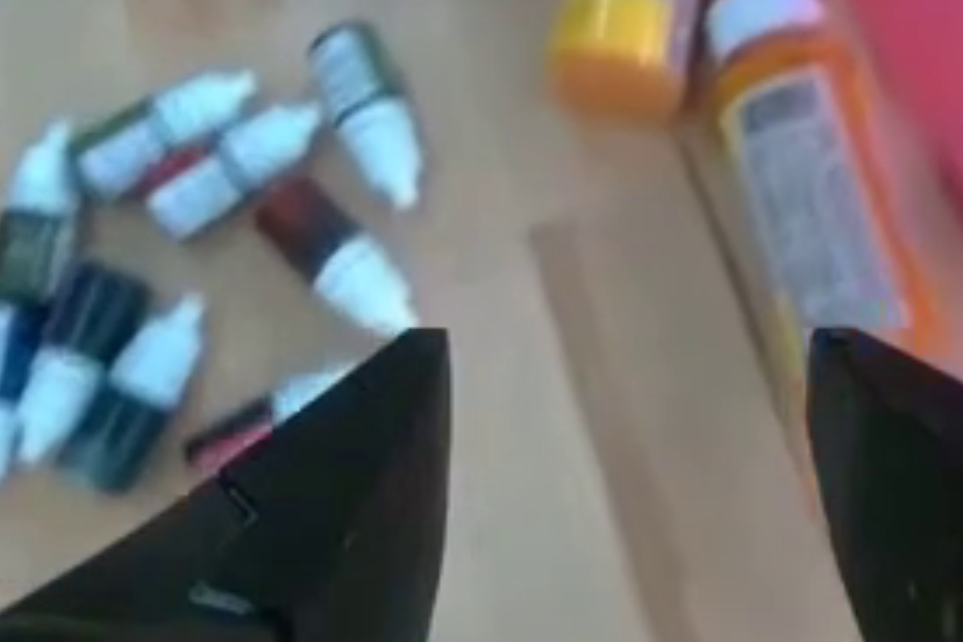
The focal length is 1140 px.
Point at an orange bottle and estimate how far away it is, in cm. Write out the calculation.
Position in the image: (786, 68)
Edge pixels: (735, 161), (869, 121)
Size in the image = √((869 - 735)² + (161 - 121)²) = 140 px
True size ≈ 3.1 cm
Distance = focal length · true size / size in the image = 1140 · 3.1 / 140 = 25.2 cm
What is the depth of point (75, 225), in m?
0.284
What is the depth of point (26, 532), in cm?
26.7
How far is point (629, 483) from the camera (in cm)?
26.2
